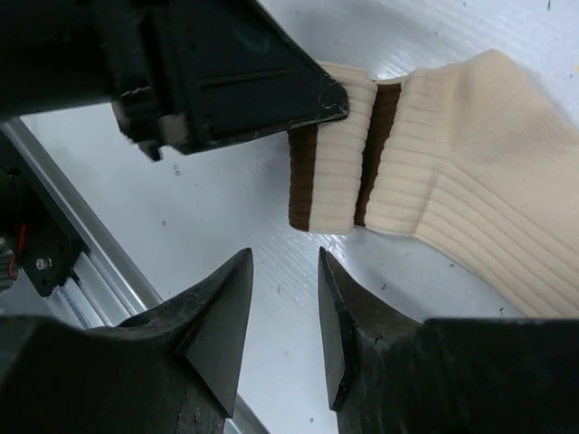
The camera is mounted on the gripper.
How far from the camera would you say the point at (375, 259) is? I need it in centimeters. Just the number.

19.4

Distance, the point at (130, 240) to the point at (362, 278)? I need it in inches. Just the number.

7.4

